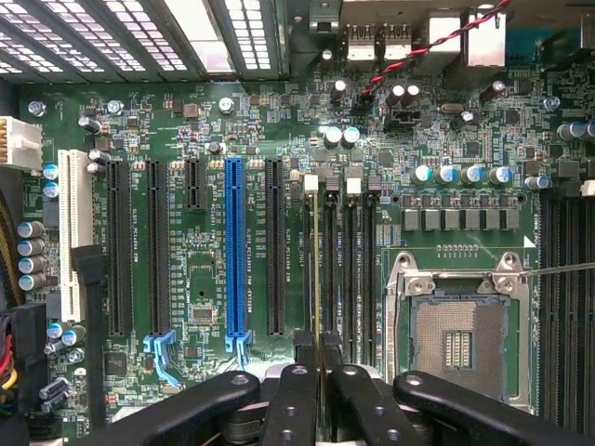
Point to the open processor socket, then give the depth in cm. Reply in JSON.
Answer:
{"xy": [455, 335], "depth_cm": 19.3}

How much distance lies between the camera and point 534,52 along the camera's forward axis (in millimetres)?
189

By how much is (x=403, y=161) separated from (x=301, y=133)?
5.6 cm

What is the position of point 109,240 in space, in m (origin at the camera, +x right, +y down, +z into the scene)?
(-0.096, 0.006, 0.187)

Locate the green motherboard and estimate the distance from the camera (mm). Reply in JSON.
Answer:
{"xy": [204, 268], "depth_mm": 195}

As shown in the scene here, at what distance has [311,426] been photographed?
0.076 meters

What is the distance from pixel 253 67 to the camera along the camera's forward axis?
0.177 m

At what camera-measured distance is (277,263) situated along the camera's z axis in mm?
190

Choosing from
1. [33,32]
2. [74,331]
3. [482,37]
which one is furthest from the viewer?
[74,331]

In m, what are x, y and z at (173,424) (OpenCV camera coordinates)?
(-0.027, 0.043, 0.079)

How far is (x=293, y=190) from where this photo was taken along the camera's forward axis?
192mm

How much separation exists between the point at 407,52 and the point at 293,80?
2.30 inches

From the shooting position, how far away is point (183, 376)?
19.6cm

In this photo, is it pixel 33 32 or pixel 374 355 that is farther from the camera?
pixel 374 355

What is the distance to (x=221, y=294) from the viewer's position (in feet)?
0.639

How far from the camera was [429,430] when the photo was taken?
96 mm

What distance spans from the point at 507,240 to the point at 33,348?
25.0cm

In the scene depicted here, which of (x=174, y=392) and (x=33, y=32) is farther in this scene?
(x=174, y=392)

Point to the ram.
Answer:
(316, 268)

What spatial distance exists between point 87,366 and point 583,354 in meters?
0.260
